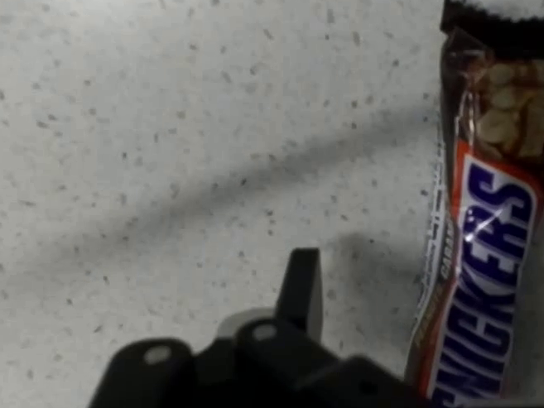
What's the spatial distance between the surface at <344, 386> and the surface at <48, 377>? Reply in plain English.
Answer: Measured point to point, the surface at <344, 386> and the surface at <48, 377> are 15.3cm apart.
What's the spatial distance between the surface at <124, 132> and the surface at <180, 218>? Reply in plain English.
Answer: Measured point to point, the surface at <124, 132> and the surface at <180, 218> are 2.9cm apart.
What's the spatial distance between the surface at <303, 144> and the surface at <358, 194>? Reply in plain English.
Answer: Measured point to point, the surface at <303, 144> and the surface at <358, 194> are 2.1cm apart.
Which of the surface at <303, 144> or the surface at <344, 386> is the shorter distance from the camera? Reply in plain English.
Answer: When the surface at <303, 144> and the surface at <344, 386> are compared by distance to the camera, the closer is the surface at <344, 386>.
Checking: how far is the surface at <124, 132> from my camera right now? Reply in plain English.
Answer: In camera coordinates, the surface at <124, 132> has a depth of 18.3cm.
Measure how much further back the surface at <48, 377> is relative to the surface at <375, 36>. Reply in plain English.
Answer: The camera's distance to the surface at <48, 377> is greater than its distance to the surface at <375, 36> by 5.7cm.
Need depth of the surface at <180, 218> from the camera. Reply in plain English.
Answer: From the viewpoint of this photo, the surface at <180, 218> is 18.7cm away.
Along the viewing direction, how far away is the surface at <358, 194>? Reply in plain English.
Answer: In camera coordinates, the surface at <358, 194> has a depth of 17.2cm.
